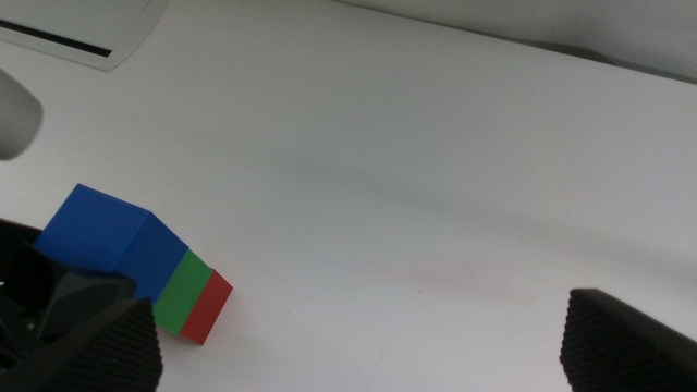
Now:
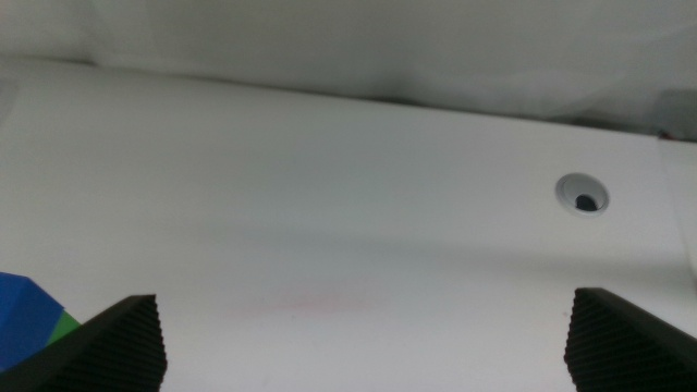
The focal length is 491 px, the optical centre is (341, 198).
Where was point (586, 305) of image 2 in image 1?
on the gripper
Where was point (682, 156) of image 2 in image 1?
out of view
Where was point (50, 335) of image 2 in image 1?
[172, 274]
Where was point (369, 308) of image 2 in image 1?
[508, 298]
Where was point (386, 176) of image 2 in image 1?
[549, 144]
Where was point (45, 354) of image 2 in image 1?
on the gripper
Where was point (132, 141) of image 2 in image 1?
[271, 68]
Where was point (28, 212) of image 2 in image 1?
[167, 132]
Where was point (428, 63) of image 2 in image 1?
[631, 9]
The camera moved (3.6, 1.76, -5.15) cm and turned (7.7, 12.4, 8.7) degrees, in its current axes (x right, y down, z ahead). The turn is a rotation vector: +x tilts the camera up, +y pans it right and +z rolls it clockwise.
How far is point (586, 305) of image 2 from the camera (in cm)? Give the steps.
Same point in image 1: it moves with the camera, so can't triangulate
Estimated depth ≈ 11.0 cm
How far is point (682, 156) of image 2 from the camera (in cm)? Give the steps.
Same point in image 1: out of view, so can't triangulate
Estimated depth ≈ 59.1 cm
